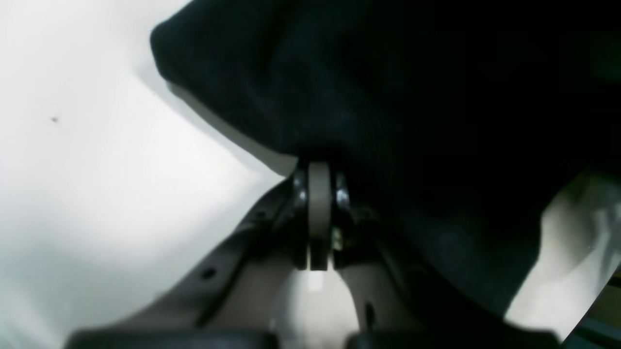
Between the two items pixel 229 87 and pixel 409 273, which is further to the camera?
pixel 229 87

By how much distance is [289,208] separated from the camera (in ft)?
0.29

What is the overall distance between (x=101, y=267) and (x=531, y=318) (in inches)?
9.08

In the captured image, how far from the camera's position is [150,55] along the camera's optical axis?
0.10 metres

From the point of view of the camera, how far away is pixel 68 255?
0.10 metres

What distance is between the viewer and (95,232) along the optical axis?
104 millimetres

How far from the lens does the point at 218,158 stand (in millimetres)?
108

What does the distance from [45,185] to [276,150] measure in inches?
3.54

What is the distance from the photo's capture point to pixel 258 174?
0.11m

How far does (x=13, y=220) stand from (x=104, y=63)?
0.229 ft

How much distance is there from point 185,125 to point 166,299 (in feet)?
0.24

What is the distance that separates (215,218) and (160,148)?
0.119ft

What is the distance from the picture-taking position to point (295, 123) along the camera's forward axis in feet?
0.35

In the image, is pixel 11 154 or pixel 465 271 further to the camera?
pixel 465 271

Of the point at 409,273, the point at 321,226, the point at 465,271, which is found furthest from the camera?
the point at 465,271

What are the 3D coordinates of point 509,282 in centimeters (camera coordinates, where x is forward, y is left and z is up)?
(13.8, -10.2, -5.5)

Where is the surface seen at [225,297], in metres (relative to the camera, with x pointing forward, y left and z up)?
(0.056, 0.019, -0.025)

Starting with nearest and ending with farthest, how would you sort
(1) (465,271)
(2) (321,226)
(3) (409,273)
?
1. (3) (409,273)
2. (2) (321,226)
3. (1) (465,271)

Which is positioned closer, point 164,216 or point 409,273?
point 409,273

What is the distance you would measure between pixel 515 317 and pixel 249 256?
0.18m

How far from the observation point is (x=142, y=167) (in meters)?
0.11

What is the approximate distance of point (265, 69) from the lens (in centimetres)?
10.6

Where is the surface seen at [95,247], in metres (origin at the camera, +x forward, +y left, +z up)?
(0.105, 0.089, -0.028)
